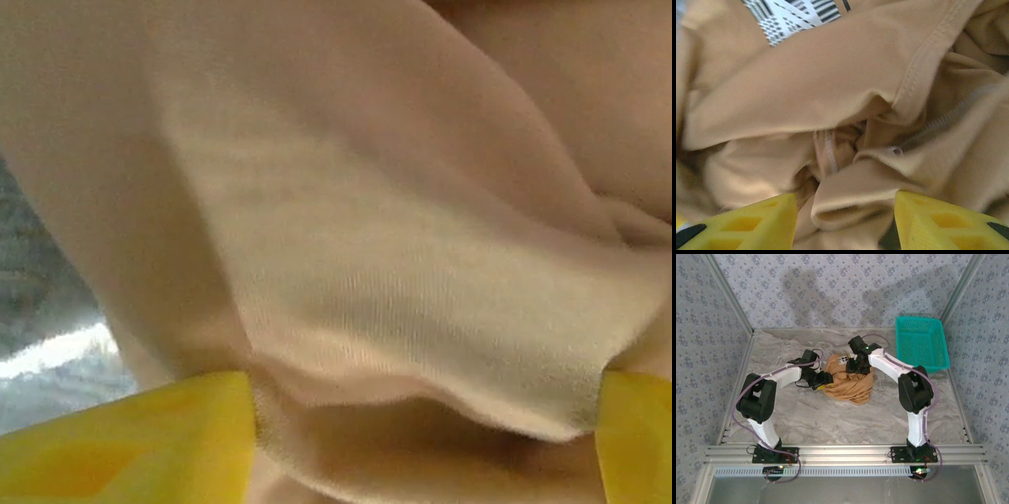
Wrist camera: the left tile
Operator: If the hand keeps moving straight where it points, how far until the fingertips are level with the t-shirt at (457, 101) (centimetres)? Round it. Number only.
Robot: 1
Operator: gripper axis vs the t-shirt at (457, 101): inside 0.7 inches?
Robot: No.
